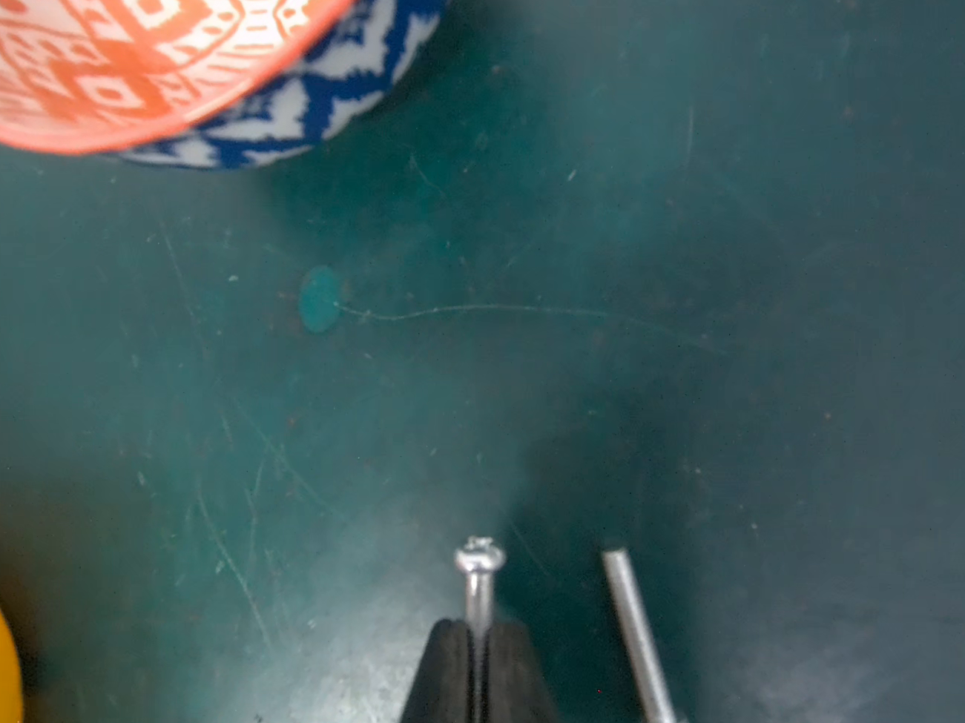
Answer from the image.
### Estimate the gripper-frame move that brings the fingertips to the lone screw near x=479, y=570.
2 mm to the right, 18 mm up and 3 mm forward from the fingertips.

